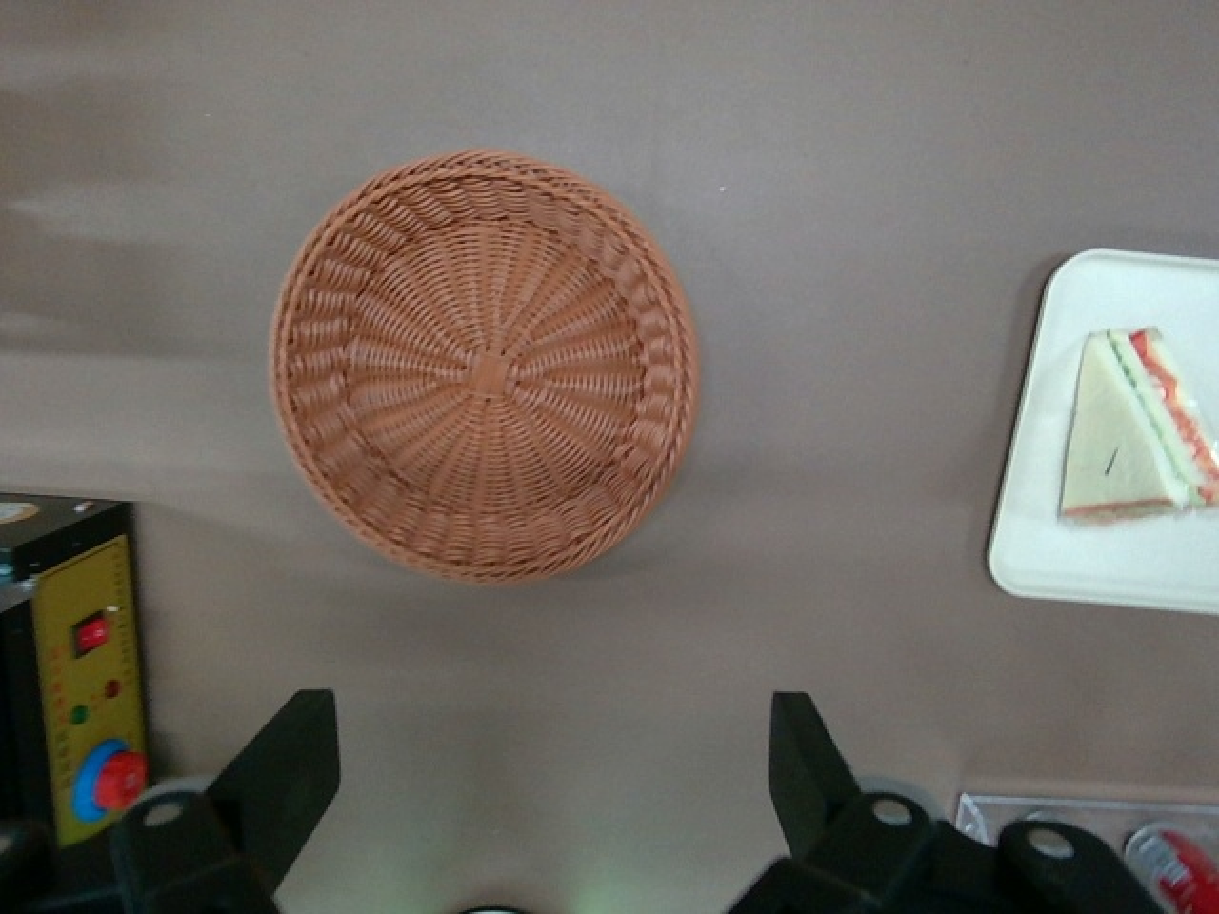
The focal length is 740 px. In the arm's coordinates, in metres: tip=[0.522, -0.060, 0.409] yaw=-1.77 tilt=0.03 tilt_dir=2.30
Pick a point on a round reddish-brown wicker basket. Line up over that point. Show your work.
Round reddish-brown wicker basket: at (484, 357)
Going straight down, the gripper lands at: (605, 436)
Gap right in the image ≈ -0.087 m
Gap up in the image ≈ 0.060 m
Image right, in the arm's axes = (cos(yaw), sin(yaw)) = (cos(-1.77), sin(-1.77)) = (-0.198, -0.980)
Image up, in the arm's axes = (-sin(yaw), cos(yaw)) = (0.980, -0.198)
Move = gap right * image right + gap up * image up = -0.087 * (-0.198, -0.980) + 0.060 * (0.980, -0.198) = (0.076, 0.073) m
Goal = tip + move = (0.522, -0.060) + (0.076, 0.073) = (0.598, 0.013) m
Distance to move = sqrt(0.076^2 + 0.073^2) = 0.105 m
Lined up before moving (within 0.02 m)? 0.105 >= 0.02, so no
